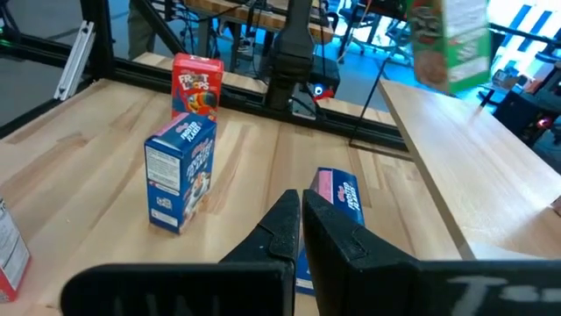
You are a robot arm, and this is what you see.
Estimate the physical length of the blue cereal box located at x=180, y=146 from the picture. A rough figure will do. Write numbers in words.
Thirteen centimetres.
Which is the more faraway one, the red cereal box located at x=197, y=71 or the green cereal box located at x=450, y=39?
The red cereal box.
